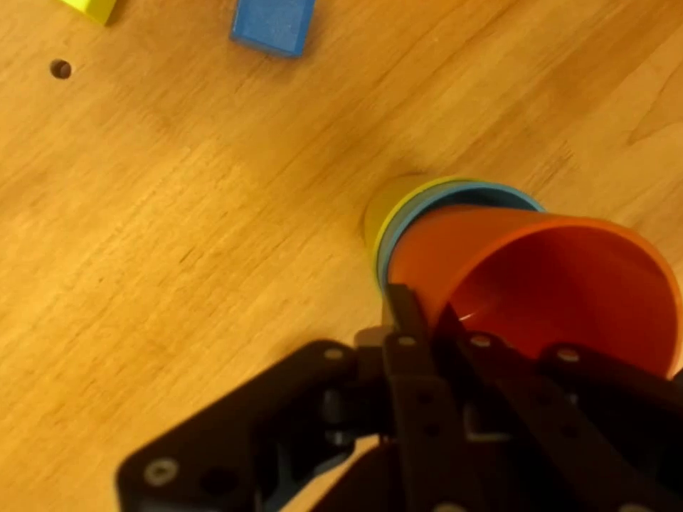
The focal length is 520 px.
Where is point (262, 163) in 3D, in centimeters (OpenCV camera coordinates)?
(-4.4, -5.2, 28.8)

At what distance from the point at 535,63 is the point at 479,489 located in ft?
0.97

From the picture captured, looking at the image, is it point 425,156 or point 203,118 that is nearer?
point 203,118

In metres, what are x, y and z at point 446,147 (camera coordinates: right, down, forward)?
(0.062, -0.065, 0.314)

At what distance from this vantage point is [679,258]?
38.7 centimetres

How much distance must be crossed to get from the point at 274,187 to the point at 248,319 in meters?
0.08

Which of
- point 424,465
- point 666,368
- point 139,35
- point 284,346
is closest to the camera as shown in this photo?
point 424,465

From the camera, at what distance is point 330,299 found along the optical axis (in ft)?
1.06

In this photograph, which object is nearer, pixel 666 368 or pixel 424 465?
pixel 424 465

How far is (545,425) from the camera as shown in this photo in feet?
0.30

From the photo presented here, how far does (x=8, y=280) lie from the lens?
269 mm

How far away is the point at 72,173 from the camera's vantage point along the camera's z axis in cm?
26.3

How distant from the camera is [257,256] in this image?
0.30 metres

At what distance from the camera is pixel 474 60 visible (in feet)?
1.00

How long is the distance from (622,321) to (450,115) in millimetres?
166

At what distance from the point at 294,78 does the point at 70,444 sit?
251mm

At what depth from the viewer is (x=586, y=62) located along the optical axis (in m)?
0.32

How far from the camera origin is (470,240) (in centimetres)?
16.1

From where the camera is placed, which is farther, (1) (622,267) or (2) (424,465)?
(1) (622,267)

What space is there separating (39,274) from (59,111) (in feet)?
0.28

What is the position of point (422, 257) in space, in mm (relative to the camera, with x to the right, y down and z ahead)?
(28, 0, 180)

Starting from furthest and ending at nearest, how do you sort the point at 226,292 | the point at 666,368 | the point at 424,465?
the point at 226,292 > the point at 666,368 > the point at 424,465

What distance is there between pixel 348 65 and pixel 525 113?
11.5 cm
